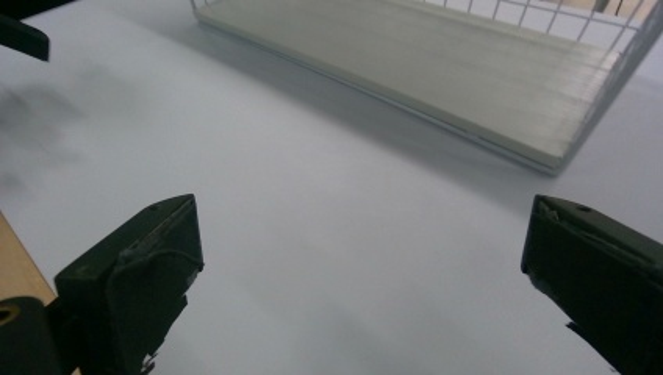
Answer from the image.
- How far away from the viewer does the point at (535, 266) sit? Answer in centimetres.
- ~8.5 centimetres
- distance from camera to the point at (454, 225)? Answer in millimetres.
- ~200 millimetres
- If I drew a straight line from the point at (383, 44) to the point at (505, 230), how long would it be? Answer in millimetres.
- ~196 millimetres
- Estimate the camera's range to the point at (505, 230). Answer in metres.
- ~0.195 metres
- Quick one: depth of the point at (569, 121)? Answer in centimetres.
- ~22.9 centimetres
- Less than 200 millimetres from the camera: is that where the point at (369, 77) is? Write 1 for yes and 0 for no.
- 0
